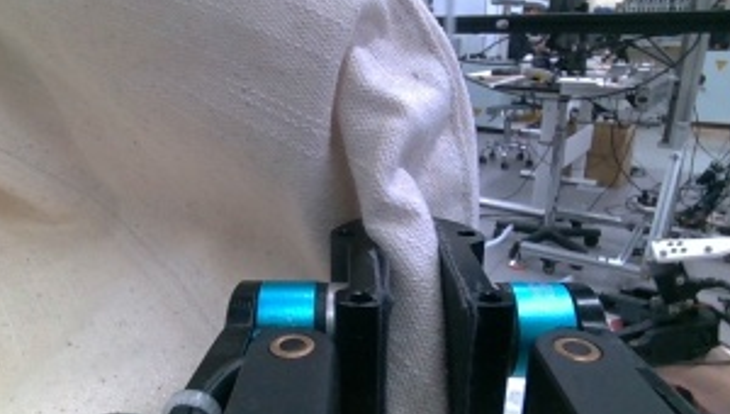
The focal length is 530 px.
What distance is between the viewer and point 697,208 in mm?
2776

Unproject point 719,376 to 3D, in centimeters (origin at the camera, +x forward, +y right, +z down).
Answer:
(41.5, 28.0, 13.4)

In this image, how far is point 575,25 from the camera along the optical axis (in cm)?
115.7

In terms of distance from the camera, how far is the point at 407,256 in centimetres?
8.8

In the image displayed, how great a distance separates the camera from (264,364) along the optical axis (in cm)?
6.4

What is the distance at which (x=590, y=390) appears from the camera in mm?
61

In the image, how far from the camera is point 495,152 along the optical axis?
410.9cm

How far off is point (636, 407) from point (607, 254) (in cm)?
268.1

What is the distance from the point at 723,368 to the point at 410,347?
0.45 metres

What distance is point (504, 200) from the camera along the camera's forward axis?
3291 mm

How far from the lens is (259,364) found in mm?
64

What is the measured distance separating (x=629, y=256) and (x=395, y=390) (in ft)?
8.65

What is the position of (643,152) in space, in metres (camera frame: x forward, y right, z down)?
(3.618, 1.872, -0.364)
